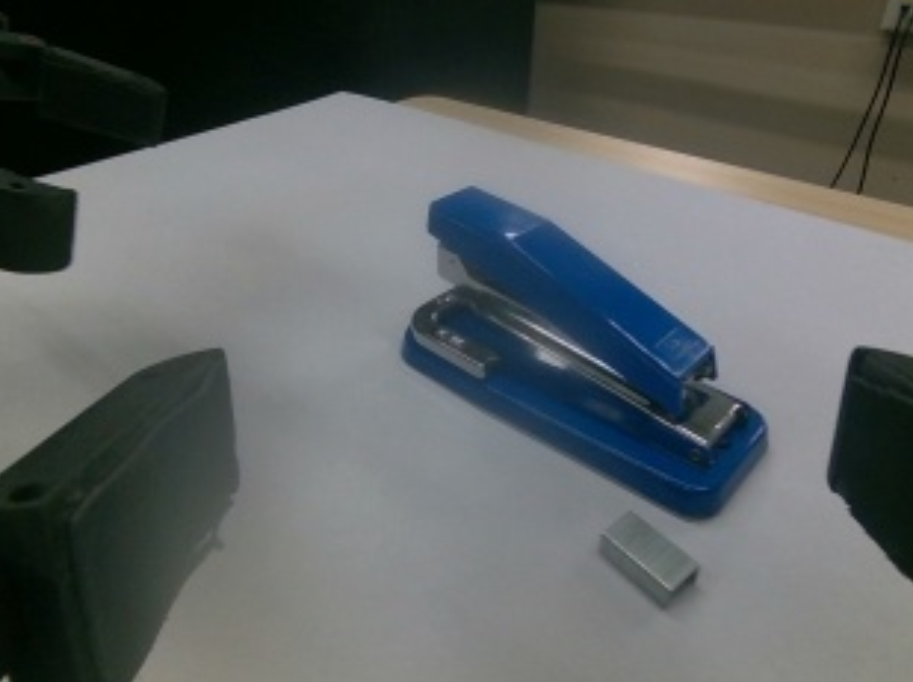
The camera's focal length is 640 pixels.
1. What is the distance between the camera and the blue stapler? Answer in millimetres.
around 223 mm
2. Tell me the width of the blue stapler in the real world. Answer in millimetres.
around 57 mm
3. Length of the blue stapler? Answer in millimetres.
around 128 mm
